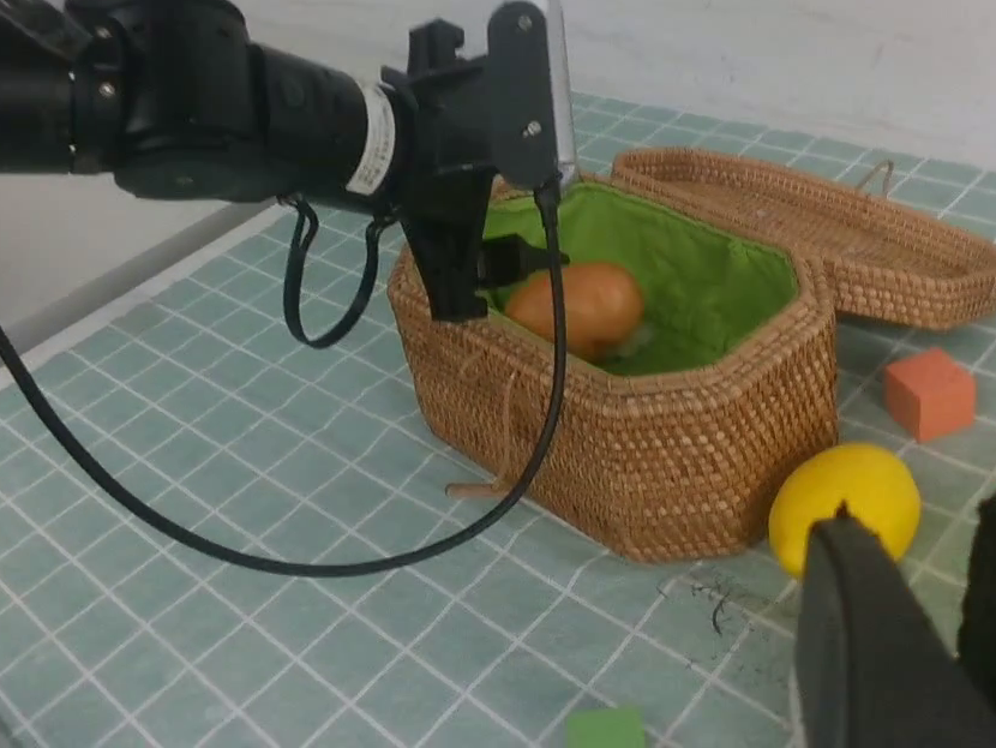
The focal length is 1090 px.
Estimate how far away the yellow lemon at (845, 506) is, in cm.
54.5
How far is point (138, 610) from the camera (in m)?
0.67
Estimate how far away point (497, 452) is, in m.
0.66
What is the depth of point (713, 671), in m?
0.55
